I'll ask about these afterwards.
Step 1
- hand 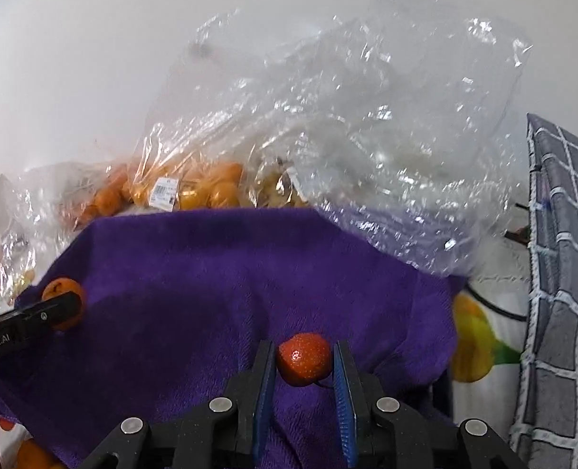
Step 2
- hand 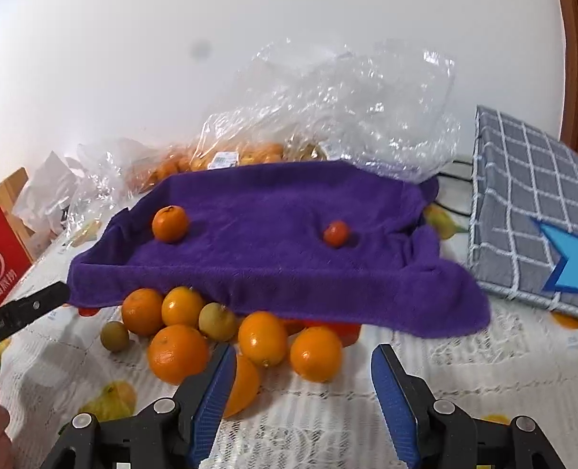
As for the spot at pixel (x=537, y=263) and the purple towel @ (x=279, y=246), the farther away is the purple towel @ (x=279, y=246).
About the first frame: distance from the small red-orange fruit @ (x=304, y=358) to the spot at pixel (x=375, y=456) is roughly 52 mm
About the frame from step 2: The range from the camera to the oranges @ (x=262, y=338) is 164 mm.
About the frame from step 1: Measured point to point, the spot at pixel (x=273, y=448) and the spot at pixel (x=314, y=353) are 55 mm apart.
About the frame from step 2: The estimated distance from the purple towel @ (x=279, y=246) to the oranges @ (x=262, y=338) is 118 mm.
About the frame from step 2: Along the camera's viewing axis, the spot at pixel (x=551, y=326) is 145 mm out.
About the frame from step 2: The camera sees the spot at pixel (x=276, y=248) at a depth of 270 mm.
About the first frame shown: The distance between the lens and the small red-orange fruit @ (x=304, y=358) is 105 mm.
